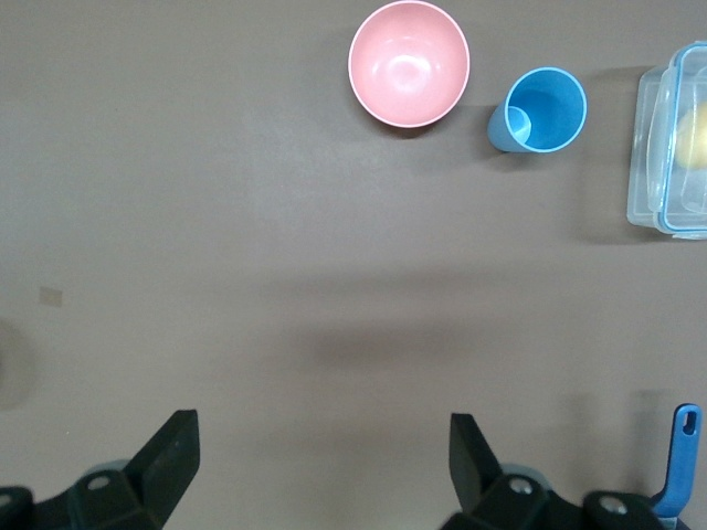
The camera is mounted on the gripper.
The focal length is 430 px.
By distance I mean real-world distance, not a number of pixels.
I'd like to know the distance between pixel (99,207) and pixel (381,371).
42.6 cm.

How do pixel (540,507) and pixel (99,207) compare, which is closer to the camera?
Pixel (540,507).

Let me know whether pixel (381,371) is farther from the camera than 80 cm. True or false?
False.

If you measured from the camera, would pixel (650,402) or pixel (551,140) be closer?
Pixel (551,140).

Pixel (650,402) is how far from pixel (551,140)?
39.4 cm.

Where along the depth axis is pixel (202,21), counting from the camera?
51.6 cm.

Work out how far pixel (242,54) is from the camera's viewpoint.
52.2 cm.

